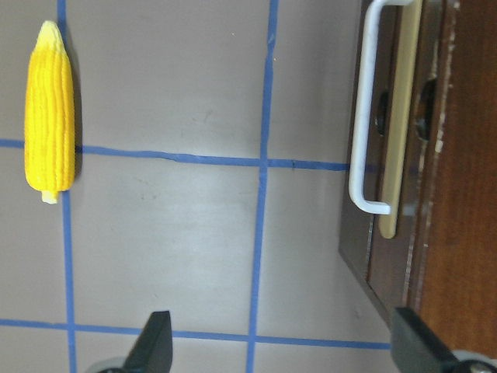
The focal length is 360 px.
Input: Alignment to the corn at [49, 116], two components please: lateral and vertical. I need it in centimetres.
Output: 23.5 to the left and 10.9 up
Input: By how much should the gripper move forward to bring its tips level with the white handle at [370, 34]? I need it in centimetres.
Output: 12.5
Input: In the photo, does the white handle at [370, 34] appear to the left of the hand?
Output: nope
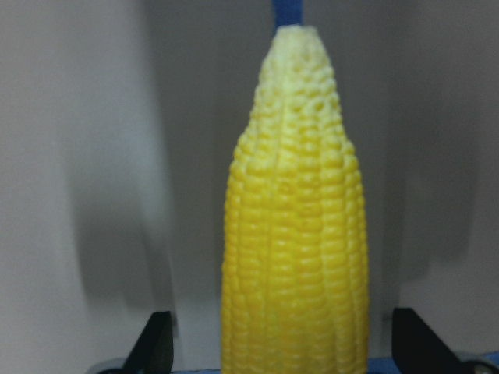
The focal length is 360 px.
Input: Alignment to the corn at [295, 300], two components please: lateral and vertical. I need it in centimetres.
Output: 0.1 to the right and 2.9 up
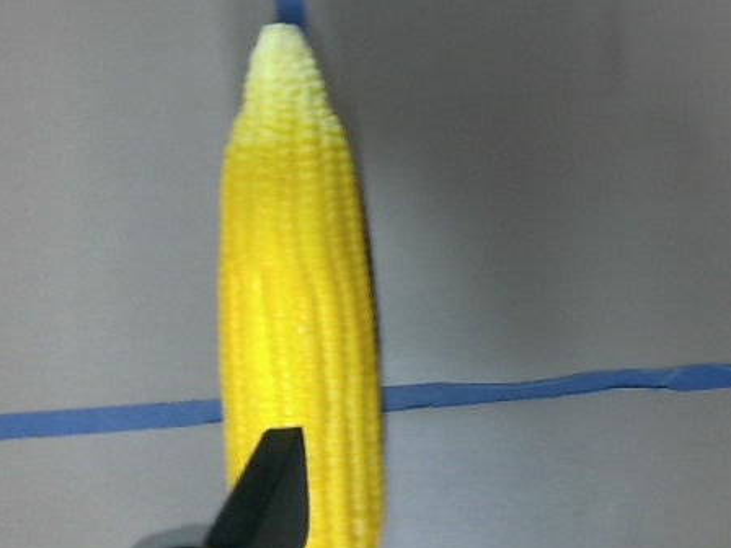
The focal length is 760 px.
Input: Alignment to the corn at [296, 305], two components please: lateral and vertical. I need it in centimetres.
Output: 6.9 to the left and 0.5 up
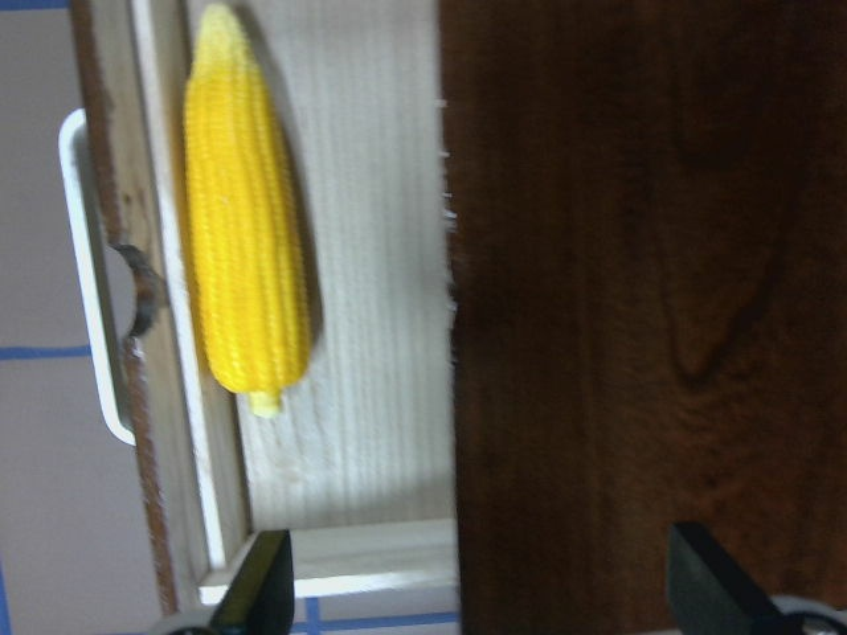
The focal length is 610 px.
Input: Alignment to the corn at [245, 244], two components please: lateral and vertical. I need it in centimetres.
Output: 9.4 to the left and 7.8 up
